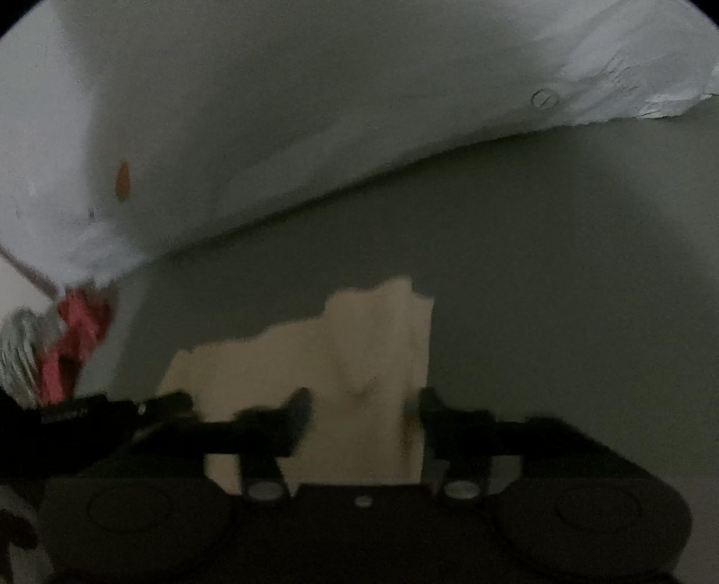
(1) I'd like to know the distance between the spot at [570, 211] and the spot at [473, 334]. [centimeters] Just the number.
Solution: 12
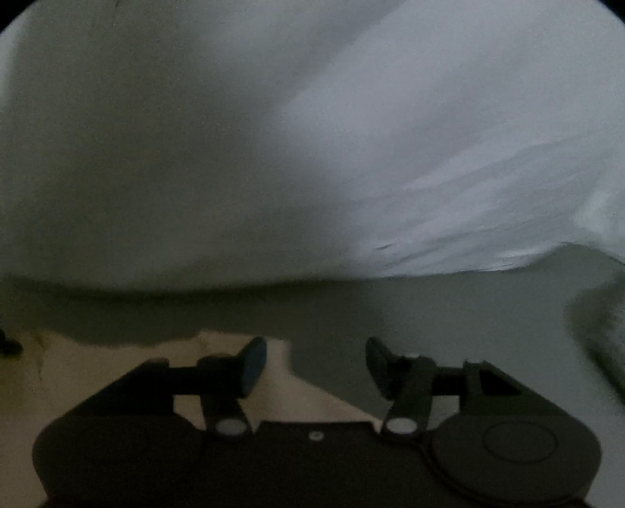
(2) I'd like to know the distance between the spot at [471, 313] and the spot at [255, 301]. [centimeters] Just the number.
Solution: 20
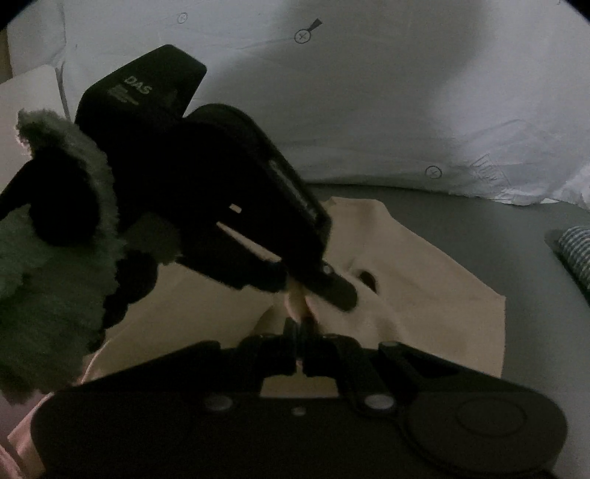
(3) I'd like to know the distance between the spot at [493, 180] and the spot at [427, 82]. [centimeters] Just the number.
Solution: 21
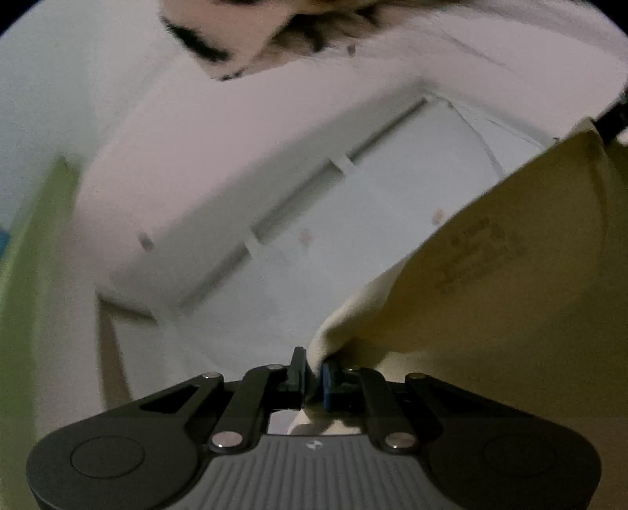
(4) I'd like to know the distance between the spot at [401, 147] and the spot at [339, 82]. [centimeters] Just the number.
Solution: 38
